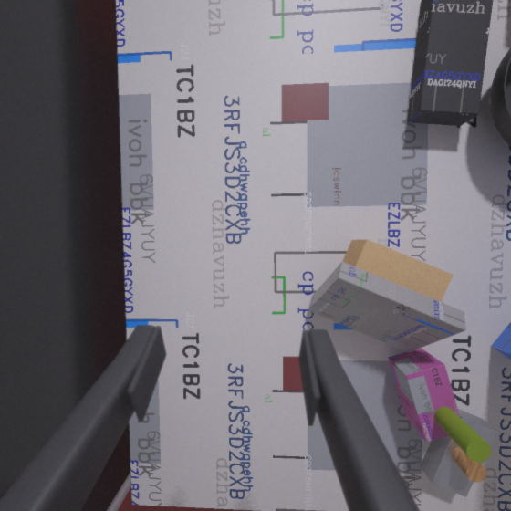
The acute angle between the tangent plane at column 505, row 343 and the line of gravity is 0 degrees.
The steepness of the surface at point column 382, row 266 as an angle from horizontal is 0 degrees.
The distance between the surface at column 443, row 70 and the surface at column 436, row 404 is 35 centimeters.
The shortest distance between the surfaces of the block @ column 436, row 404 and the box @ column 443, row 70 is 26 centimeters.
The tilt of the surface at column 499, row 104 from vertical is 5 degrees.
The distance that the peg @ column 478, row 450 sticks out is 5 centimeters.
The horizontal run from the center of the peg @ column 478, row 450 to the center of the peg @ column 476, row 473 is 7 centimeters.
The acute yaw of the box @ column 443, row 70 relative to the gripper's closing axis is 86 degrees.
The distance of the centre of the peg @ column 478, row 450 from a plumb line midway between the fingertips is 24 centimeters.
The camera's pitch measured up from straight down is 4 degrees.
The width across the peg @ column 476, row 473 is 2 centimeters.
